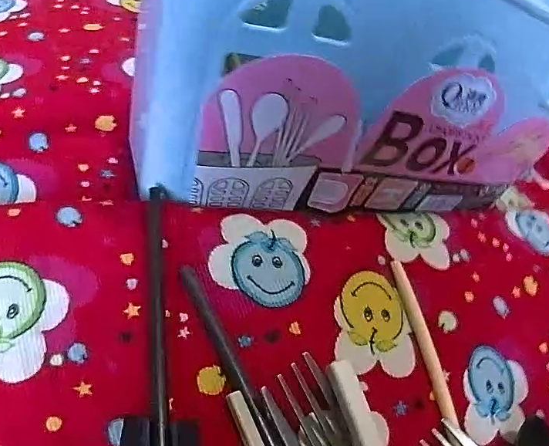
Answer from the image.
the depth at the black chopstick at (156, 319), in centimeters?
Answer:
13.4 cm.
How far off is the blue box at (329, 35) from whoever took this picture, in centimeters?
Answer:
12.7 cm.
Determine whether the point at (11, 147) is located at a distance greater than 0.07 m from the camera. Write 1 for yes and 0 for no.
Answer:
1
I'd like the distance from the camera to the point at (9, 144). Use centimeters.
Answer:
17.7 cm.
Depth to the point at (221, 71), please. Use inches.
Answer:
5.1 in.
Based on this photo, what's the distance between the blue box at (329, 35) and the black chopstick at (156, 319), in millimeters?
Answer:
96 mm.
